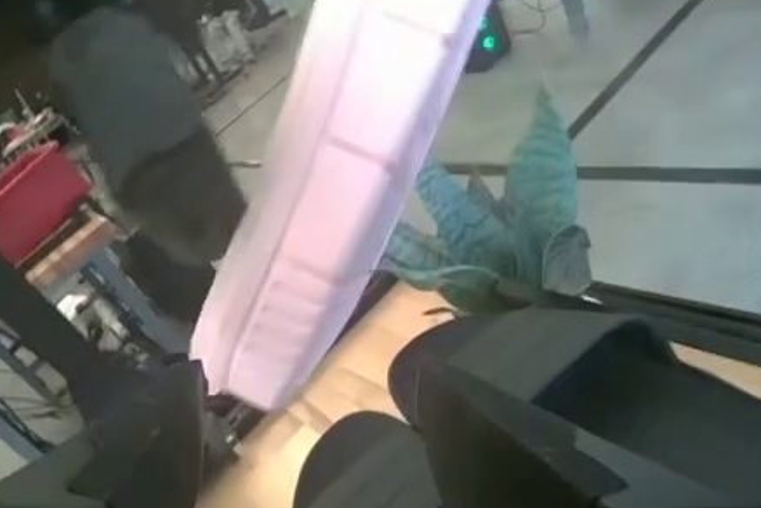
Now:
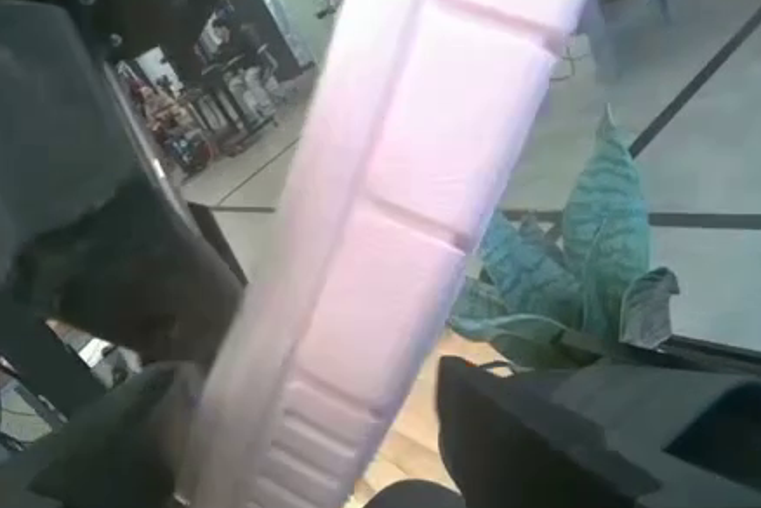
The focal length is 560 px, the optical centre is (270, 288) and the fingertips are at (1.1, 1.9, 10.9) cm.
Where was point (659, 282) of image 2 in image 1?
[573, 237]
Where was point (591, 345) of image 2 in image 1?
[522, 292]
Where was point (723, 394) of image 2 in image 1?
[610, 329]
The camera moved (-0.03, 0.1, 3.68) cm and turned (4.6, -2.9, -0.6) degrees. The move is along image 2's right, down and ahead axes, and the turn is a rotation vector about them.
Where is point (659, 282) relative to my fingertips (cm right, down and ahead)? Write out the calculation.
Same point in image 1: (573, 237)
Lens distortion: small
Without the rotation = (573, 237) rotated by (-4.6, 2.9, 0.6) degrees = (610, 285)
Shift in x = 610 − 659 = -49 px
Pixels from centre = 610 − 270 = 340 px
Depth = (focal length × move right − pixels from centre × move ahead) ÷ shift = (560 × (-0.03) − 340 × 3.68) ÷ (-49) = (-16.8 − 1251.2) ÷ (-49) = -1268 ÷ (-49) = 25.9 cm
Right of the camera ≈ 18.2 cm
Down from the camera ≈ -0.3 cm
Offset = (right, down, depth) − fingertips = (18.2, -0.3, 25.9) − (1.1, 1.9, 10.9) = (17.1, -2.2, 15.0) cm
Between the fingers? no
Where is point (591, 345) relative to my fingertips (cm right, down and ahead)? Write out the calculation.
Same point in image 1: (522, 292)
Lens distortion: small, but there's too little parallax to triangulate reliably
Estimated depth ≈ 28.3 cm
Right of the camera ≈ 16.4 cm
Down from the camera ≈ 2.9 cm
Offset = (right, down, depth) − fingertips = (16.4, 2.9, 28.3) − (1.1, 1.9, 10.9) = (15.3, 1.0, 17.4) cm
Between the fingers? no
